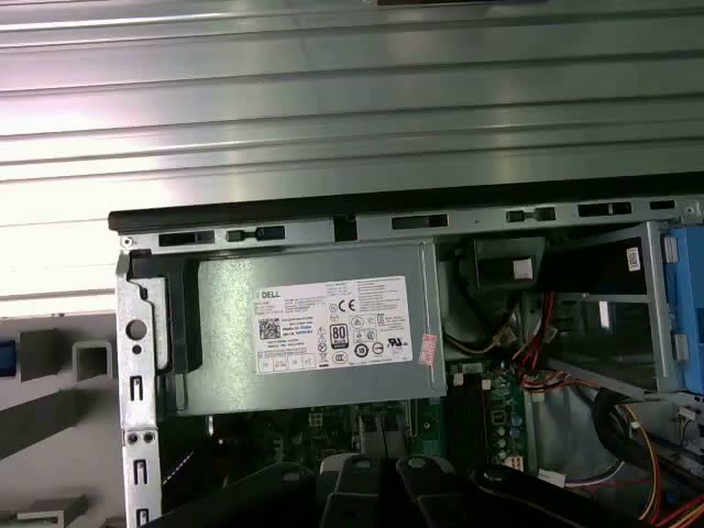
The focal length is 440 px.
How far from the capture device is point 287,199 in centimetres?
20.8

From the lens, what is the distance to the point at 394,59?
386 mm

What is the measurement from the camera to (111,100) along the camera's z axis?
0.381 m

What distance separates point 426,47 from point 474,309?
0.236 m

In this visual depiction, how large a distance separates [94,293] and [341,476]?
1.136ft

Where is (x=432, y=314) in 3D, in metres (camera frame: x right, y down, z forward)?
(0.040, 0.022, 0.216)

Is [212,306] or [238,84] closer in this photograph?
[212,306]

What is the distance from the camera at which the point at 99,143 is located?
1.243 ft

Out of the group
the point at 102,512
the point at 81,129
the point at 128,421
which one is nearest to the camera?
the point at 128,421

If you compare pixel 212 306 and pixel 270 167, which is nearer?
pixel 212 306

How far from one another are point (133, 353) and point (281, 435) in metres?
0.180

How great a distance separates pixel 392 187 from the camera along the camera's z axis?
38.0 centimetres

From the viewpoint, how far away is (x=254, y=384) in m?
0.214

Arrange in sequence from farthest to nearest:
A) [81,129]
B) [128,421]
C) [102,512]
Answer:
[81,129], [102,512], [128,421]

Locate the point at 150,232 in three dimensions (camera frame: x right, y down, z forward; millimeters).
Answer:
(-96, -18, 206)

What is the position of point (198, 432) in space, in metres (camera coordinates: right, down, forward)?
(-0.100, 0.106, 0.281)

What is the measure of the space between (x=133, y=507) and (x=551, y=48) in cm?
45.9

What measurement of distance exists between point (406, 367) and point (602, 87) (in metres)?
0.339

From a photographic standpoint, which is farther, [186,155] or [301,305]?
[186,155]

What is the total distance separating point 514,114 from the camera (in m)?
0.386

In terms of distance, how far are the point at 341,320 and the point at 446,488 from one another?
12.1cm

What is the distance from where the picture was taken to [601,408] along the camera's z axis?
311 millimetres

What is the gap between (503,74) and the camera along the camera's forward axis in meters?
0.387
